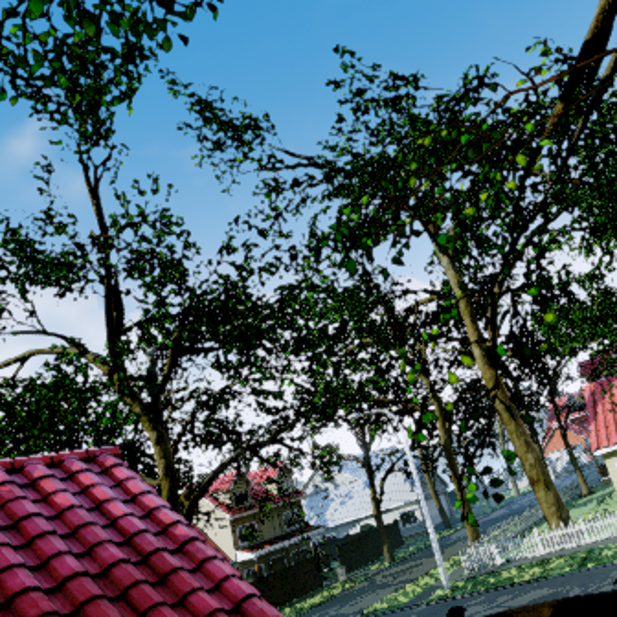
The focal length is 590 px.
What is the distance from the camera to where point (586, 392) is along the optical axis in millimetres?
33270

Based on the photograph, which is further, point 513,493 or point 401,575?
point 513,493

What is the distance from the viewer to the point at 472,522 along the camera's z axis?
182 inches

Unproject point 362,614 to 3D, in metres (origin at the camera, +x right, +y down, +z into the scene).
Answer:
(2.96, 14.36, 30.48)

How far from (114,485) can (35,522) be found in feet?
5.09

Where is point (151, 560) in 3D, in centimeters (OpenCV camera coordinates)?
(-192, 319, 866)

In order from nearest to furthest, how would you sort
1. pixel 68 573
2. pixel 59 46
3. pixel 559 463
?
pixel 68 573 < pixel 59 46 < pixel 559 463

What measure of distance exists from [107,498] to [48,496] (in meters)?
0.75

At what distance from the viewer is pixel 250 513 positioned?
4939cm

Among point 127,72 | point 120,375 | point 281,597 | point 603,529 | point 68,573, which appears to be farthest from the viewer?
point 281,597

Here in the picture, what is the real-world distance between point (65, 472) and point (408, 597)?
79.7 feet

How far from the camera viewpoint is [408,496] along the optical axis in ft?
191

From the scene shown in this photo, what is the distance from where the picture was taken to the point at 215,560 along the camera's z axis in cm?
896

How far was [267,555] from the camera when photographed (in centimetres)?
4975

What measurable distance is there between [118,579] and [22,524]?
1.50 meters

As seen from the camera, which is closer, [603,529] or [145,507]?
[145,507]

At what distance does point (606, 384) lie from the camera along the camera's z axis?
107 ft

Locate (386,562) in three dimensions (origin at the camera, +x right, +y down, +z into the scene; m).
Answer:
(6.31, 18.55, 46.52)

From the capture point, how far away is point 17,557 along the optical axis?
8.02 m

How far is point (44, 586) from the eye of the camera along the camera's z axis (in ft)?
25.6

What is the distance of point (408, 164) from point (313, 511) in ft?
157

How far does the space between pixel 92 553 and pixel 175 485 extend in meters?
5.54

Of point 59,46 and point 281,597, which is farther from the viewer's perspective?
point 281,597
